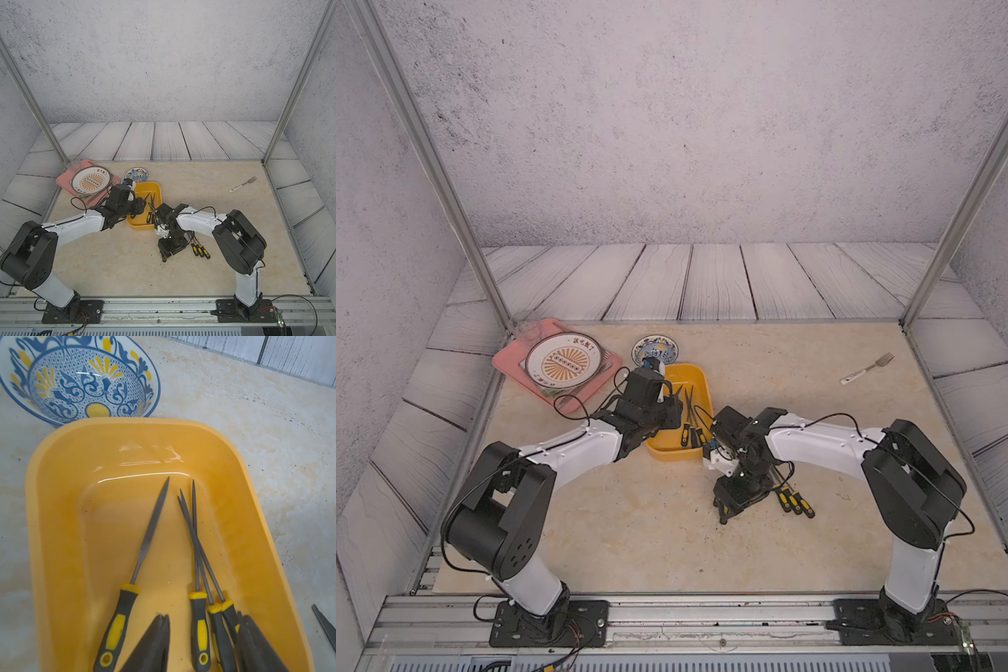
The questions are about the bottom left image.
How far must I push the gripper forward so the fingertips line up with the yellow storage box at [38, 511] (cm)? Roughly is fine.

Around 3 cm to go.

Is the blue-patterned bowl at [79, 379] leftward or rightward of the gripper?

The answer is left.

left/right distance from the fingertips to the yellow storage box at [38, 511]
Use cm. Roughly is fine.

It's 9 cm to the left.

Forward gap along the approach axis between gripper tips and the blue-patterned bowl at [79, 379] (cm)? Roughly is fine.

17 cm.

